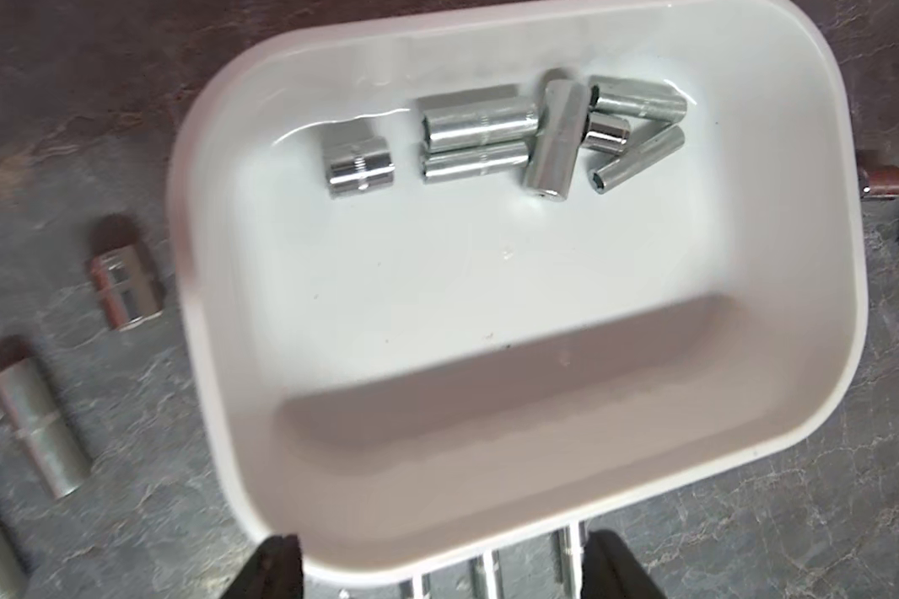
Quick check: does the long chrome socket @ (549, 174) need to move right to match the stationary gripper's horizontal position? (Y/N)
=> N
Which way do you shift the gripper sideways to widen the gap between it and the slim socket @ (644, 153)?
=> left
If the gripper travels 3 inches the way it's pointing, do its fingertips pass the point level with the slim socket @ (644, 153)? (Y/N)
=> N
